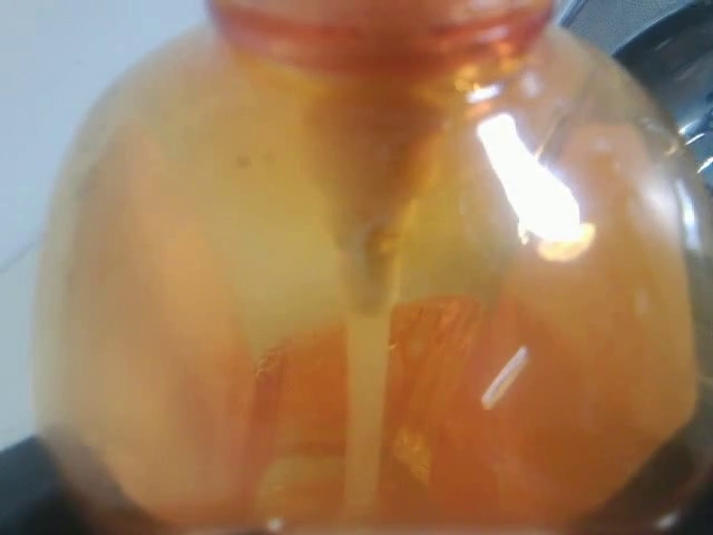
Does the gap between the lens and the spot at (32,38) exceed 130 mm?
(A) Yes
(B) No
A

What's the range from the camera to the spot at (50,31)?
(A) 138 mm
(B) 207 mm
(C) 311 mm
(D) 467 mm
C

